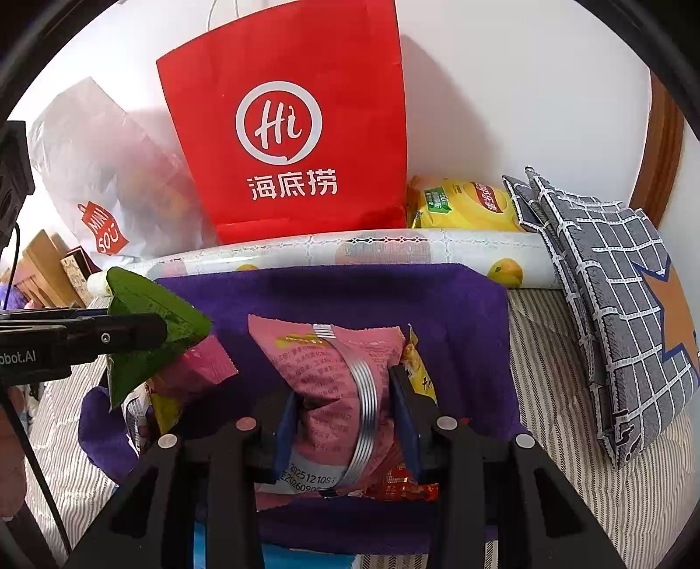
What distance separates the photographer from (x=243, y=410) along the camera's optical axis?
0.600ft

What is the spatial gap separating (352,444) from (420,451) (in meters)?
0.029

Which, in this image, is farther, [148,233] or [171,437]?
[148,233]

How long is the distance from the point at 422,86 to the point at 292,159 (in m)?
0.188

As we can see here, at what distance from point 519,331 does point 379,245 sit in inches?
5.92

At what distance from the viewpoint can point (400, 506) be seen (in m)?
0.127

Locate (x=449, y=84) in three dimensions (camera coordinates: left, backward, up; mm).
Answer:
(-123, -224, 262)

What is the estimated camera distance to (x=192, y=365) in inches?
5.67

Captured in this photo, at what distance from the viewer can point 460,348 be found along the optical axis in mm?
189

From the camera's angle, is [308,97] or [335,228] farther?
[335,228]

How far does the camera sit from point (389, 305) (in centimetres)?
22.9

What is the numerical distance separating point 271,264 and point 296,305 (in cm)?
4.5

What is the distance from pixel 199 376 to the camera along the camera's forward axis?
14.5 cm

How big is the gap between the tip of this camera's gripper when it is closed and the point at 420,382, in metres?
0.041

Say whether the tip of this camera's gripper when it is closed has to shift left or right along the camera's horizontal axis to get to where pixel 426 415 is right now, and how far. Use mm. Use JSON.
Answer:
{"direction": "right", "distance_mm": 26}

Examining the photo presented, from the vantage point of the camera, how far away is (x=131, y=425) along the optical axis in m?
0.137

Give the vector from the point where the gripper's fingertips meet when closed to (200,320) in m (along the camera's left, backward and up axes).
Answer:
(0.090, -0.019, 0.027)

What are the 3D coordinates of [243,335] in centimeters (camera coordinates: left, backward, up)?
(9.2, -23.1, -2.8)

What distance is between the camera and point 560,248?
20.3 centimetres

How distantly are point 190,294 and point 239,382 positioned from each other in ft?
0.398

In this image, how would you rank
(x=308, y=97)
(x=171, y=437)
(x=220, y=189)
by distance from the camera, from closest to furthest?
(x=171, y=437) < (x=308, y=97) < (x=220, y=189)

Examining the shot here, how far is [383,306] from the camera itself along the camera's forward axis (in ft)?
0.756

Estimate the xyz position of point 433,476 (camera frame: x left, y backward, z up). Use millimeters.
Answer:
(-25, -64, -50)

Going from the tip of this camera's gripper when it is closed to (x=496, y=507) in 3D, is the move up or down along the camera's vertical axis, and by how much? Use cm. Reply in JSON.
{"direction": "down", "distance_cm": 2.5}

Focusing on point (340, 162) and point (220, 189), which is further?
point (220, 189)

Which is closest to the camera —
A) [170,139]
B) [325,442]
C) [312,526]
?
[325,442]

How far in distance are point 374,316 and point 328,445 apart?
0.479 ft
